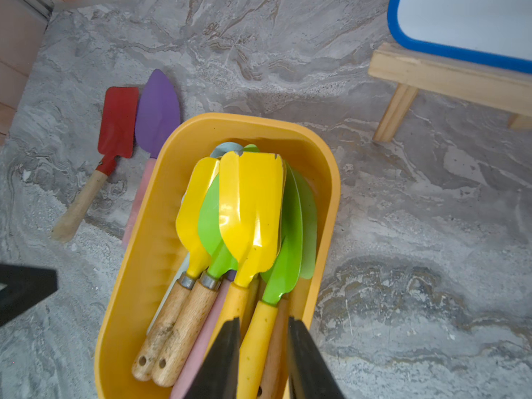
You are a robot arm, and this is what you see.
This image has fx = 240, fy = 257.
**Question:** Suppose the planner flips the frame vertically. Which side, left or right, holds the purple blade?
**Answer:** Left

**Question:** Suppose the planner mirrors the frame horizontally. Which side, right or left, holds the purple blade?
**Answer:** Right

